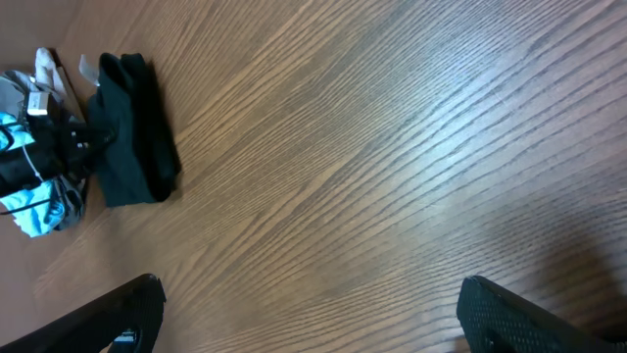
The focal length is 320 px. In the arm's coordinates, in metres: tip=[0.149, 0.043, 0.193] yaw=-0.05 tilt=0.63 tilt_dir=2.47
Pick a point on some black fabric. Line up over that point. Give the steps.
Black fabric: at (138, 167)
Going straight down, the gripper lands at: (436, 200)
Error right in the image ≈ -0.393 m
Error up in the image ≈ 0.016 m
Image right, in the arm's axes = (cos(yaw), sin(yaw)) = (cos(-0.05), sin(-0.05)) = (0.999, -0.050)
Image up, in the arm's axes = (-sin(yaw), cos(yaw)) = (0.050, 0.999)
Move = error right × image right + error up × image up = -0.393 × (0.999, -0.050) + 0.016 × (0.050, 0.999) = (-0.392, 0.036) m
New position = tip + move = (0.149, 0.043) + (-0.392, 0.036) = (-0.243, 0.079) m
Length of the move = √((-0.392)² + 0.036²) = 0.394 m
Lined up before moving (within 0.02 m)? 0.394 ≥ 0.02, so no
